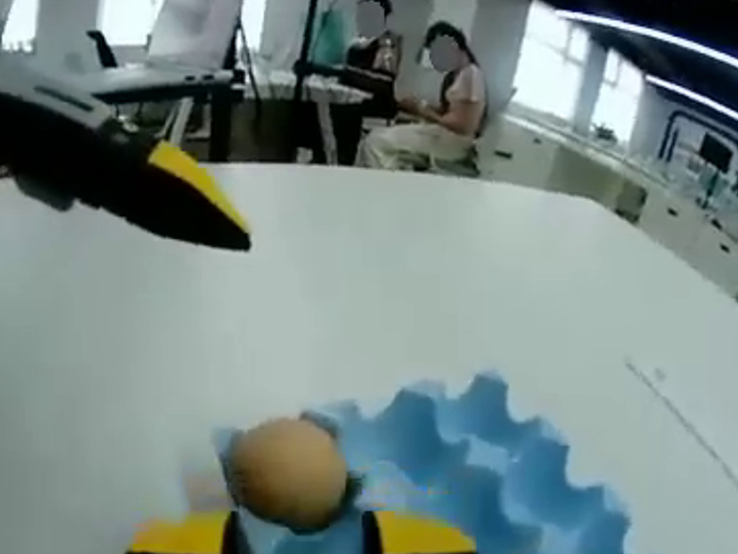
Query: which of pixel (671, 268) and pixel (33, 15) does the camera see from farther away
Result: That's pixel (33, 15).
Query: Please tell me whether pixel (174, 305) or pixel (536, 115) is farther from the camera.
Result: Pixel (536, 115), I'd say.
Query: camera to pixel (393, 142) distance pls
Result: I'd estimate 2.122 metres.
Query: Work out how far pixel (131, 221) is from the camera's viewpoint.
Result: Somewhere near 0.135 metres.
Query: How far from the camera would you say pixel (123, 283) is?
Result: 0.261 metres or so.
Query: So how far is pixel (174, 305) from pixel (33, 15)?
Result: About 4.489 metres apart.
